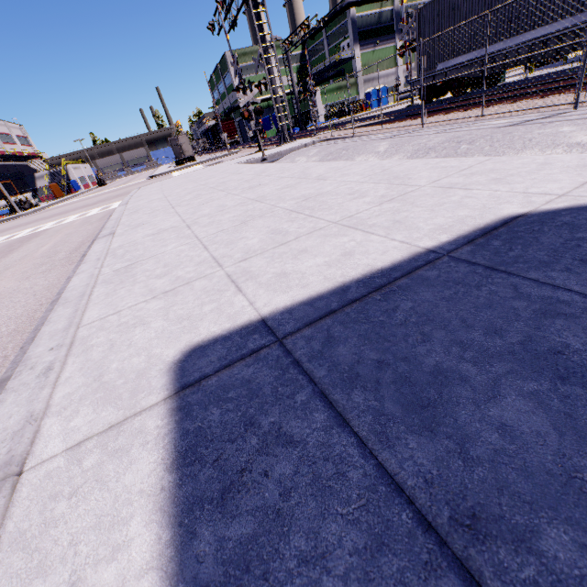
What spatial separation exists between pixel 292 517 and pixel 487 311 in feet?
4.00

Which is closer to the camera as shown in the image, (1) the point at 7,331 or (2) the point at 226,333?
(2) the point at 226,333

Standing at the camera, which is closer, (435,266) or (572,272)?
(572,272)

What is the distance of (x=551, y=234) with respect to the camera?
1.85 metres

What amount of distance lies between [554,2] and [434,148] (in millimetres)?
8628

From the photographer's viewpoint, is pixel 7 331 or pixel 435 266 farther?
pixel 7 331

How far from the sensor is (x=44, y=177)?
5572 cm

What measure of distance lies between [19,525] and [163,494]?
1.80 feet

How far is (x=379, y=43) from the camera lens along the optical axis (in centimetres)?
4709

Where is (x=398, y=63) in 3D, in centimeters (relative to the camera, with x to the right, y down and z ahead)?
(1761, -3853, 4922)

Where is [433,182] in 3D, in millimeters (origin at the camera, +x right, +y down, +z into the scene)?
(1658, -1321, 3479)

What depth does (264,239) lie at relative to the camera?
317 centimetres

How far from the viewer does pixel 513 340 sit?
1.22m

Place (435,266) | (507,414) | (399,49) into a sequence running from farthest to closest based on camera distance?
1. (399,49)
2. (435,266)
3. (507,414)

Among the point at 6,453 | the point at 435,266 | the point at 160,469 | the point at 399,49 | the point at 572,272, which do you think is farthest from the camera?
the point at 399,49

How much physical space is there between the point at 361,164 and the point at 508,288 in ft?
15.9

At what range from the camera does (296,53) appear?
57.2 m

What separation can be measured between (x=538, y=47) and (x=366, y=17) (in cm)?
4867

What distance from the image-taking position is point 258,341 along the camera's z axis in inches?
64.6

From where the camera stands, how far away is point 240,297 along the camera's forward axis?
84.5 inches

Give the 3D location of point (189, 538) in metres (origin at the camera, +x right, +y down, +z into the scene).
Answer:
(-0.31, 0.74, 0.88)

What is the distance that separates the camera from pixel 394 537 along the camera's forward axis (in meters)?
0.77

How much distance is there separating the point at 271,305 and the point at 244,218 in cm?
262
